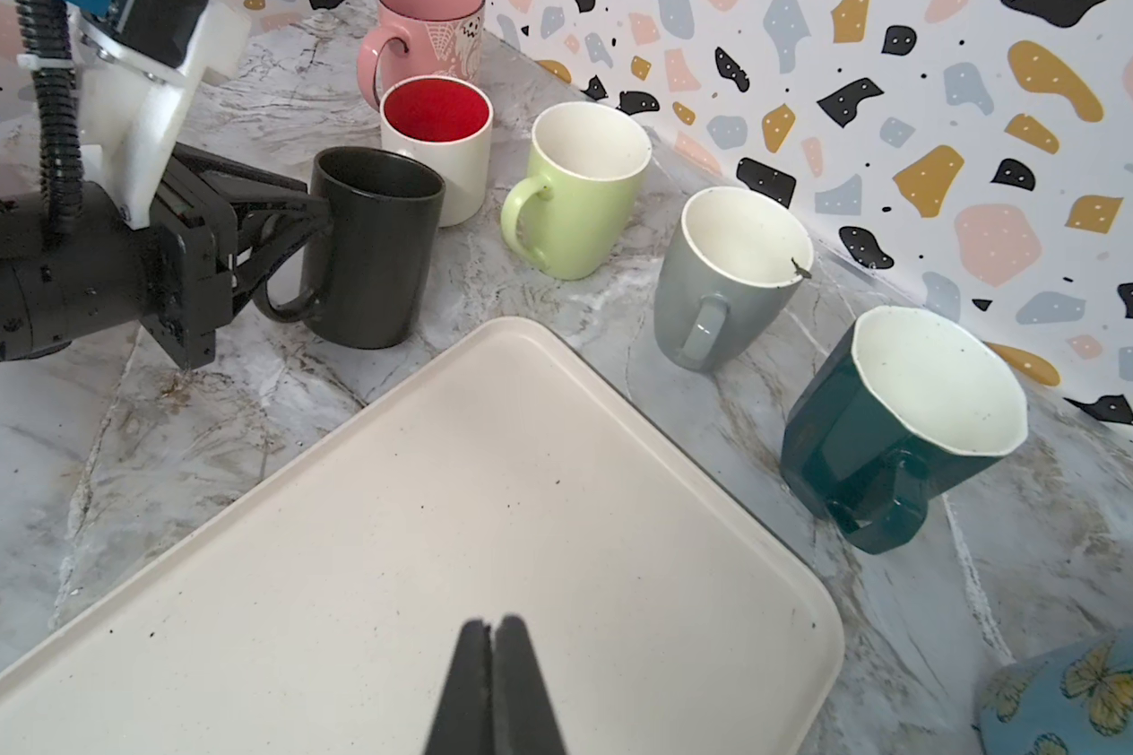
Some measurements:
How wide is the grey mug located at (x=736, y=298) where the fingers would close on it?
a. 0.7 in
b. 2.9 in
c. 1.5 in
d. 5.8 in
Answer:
b. 2.9 in
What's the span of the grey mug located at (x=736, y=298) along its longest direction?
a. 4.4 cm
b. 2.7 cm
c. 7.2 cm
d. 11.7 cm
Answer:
d. 11.7 cm
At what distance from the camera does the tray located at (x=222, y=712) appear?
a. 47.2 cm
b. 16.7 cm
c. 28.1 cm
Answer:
c. 28.1 cm
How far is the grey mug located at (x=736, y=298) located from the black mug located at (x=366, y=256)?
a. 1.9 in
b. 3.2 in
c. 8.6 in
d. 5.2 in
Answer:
c. 8.6 in
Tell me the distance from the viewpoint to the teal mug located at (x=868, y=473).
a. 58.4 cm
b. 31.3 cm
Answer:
b. 31.3 cm
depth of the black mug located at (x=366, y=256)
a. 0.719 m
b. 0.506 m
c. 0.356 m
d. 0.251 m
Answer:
c. 0.356 m
